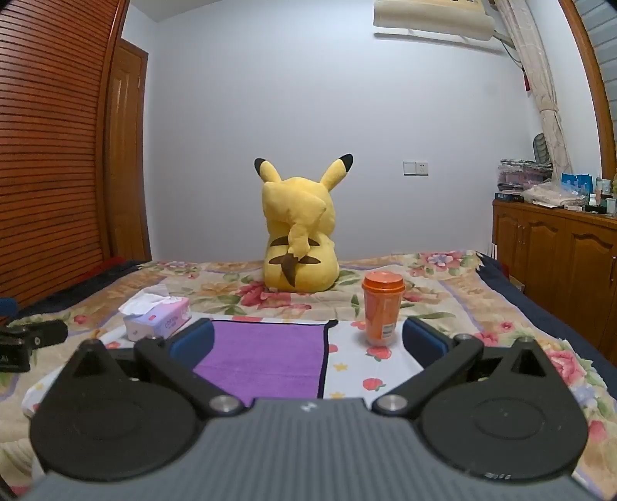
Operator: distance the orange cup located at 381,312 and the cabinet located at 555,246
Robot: Estimated: 1215 mm.
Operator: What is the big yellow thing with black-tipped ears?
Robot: A Pikachu plush toy.
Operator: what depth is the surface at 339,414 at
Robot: About 53 mm from the camera.
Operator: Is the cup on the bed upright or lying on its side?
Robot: The cup is standing upright.
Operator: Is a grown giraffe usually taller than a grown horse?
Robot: Yes, a grown giraffe is usually much taller than a grown horse.
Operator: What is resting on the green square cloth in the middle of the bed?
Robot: Nothing; the cloth is purple.
